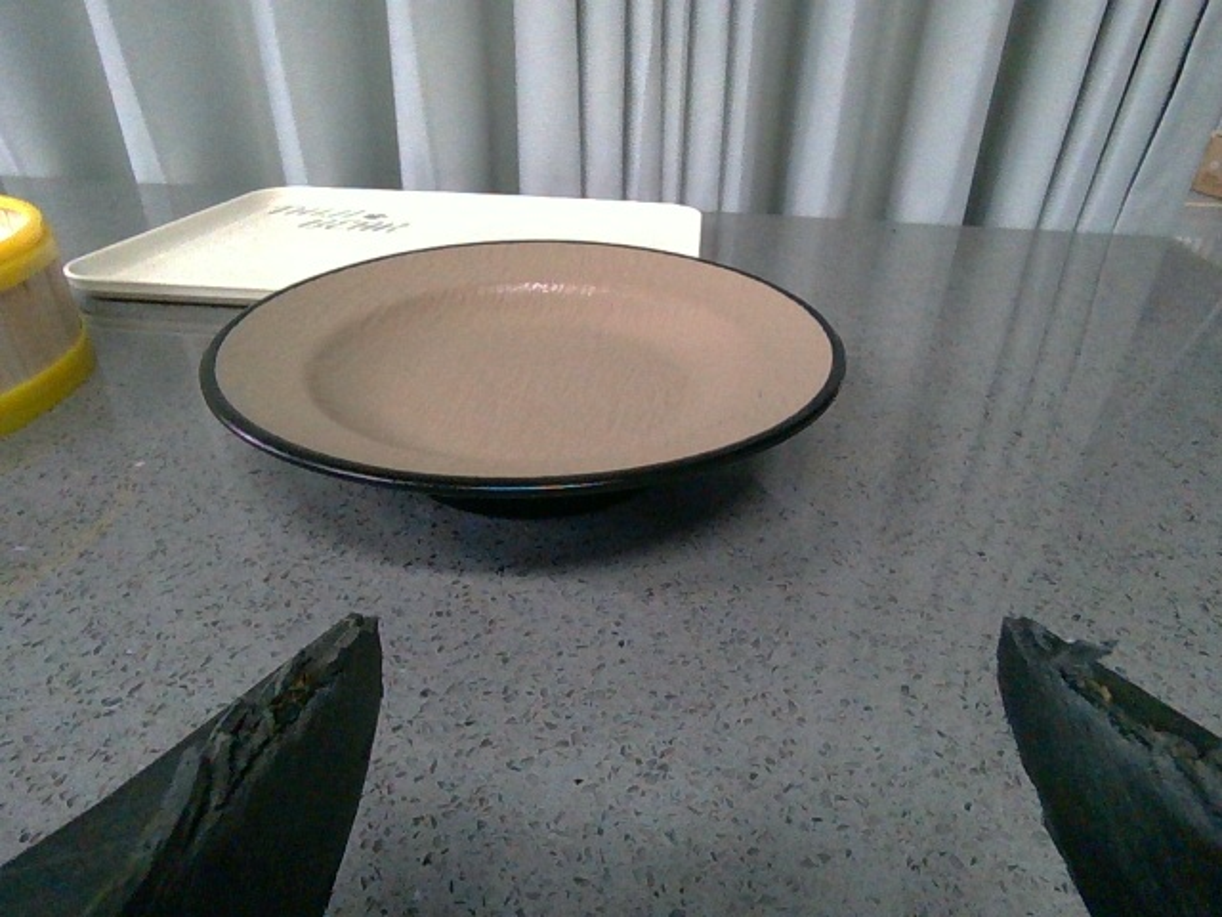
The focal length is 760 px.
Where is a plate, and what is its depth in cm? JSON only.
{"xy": [489, 373], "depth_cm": 31.3}
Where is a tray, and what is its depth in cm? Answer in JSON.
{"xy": [264, 239], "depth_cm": 56.9}
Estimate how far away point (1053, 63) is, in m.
0.585
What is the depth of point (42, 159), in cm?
75.3
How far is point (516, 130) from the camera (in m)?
0.673
